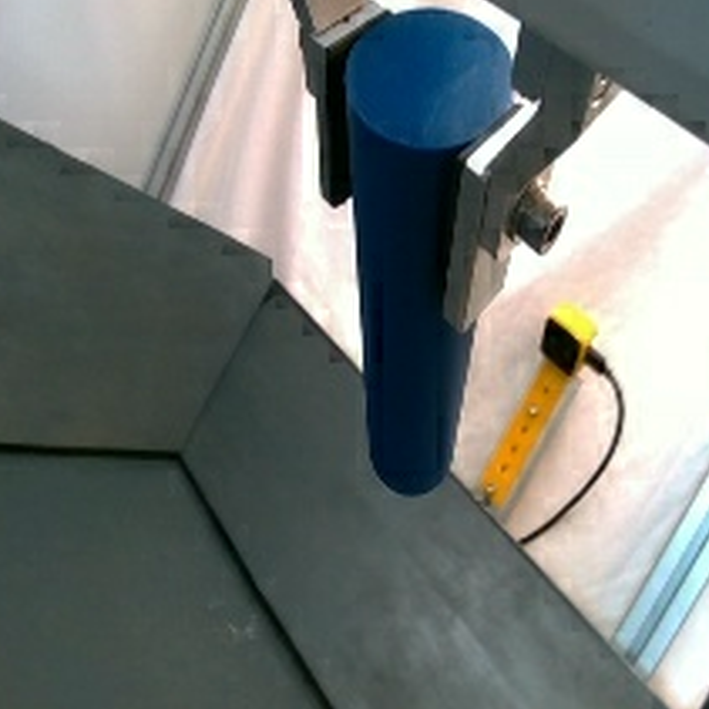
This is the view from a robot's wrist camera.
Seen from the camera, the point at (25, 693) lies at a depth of 31.1 centimeters.
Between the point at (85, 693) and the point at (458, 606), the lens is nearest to the point at (85, 693).
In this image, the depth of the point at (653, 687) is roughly 47.5 centimeters.
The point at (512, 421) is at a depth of 57.1 centimeters.
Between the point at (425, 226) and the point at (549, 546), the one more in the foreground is the point at (425, 226).
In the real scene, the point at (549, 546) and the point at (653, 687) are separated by 13.4 centimeters, point to point.
